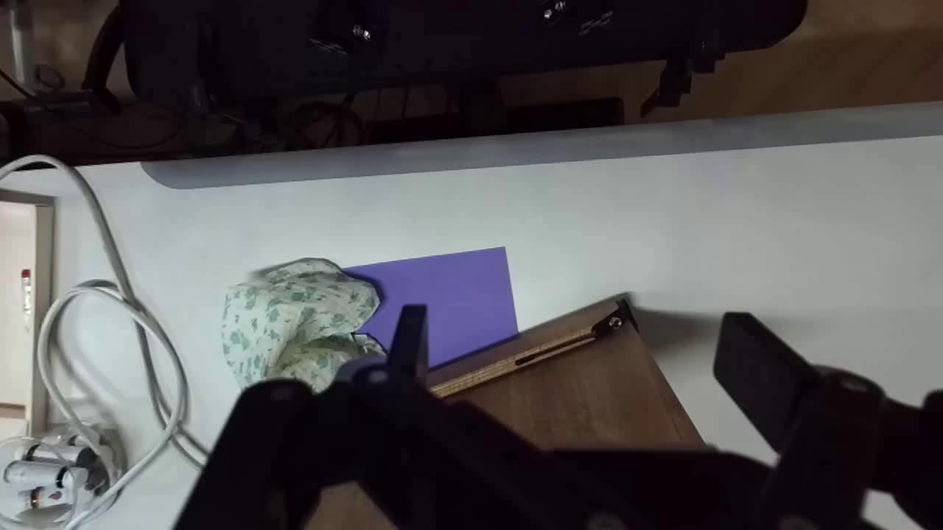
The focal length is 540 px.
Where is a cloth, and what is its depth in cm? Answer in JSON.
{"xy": [296, 311], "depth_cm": 54.0}
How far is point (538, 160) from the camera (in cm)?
57.1
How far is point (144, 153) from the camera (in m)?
1.33
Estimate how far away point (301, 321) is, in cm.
54.6
